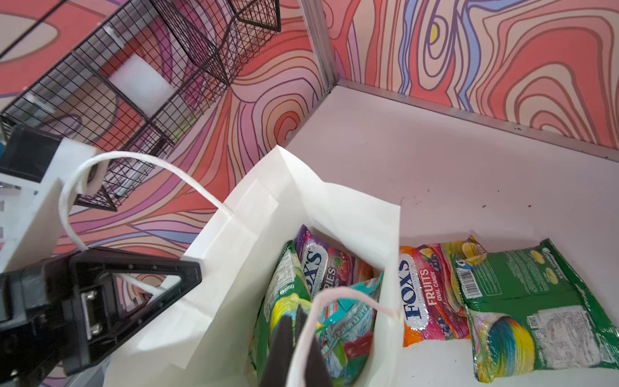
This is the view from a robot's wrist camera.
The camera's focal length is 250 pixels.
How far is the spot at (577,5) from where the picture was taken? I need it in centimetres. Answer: 34.1
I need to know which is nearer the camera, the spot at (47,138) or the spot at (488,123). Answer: spot at (47,138)
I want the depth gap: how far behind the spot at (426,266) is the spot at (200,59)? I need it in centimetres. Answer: 5.9
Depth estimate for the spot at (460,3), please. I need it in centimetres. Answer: 41.3
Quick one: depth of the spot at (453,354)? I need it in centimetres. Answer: 35.5
